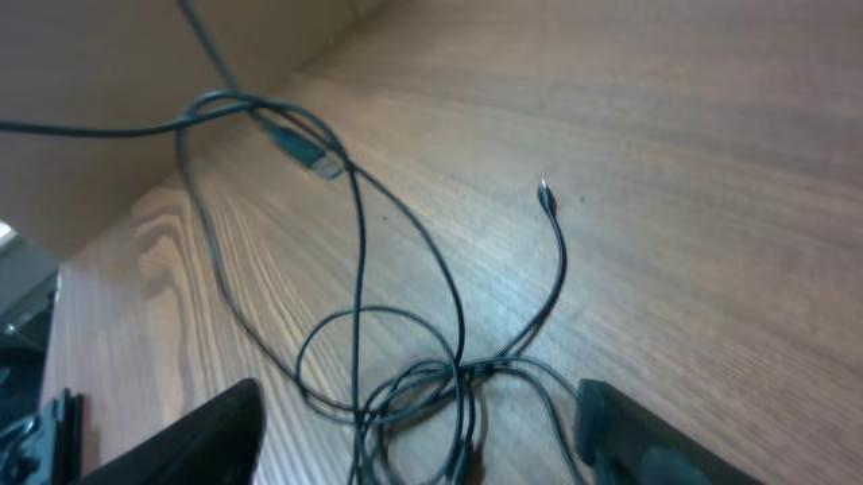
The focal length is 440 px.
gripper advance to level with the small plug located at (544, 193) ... 24.0 cm
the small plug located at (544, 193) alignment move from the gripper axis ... right: 8.5 cm / down: 3.1 cm
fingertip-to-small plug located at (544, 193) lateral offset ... right: 8.5 cm
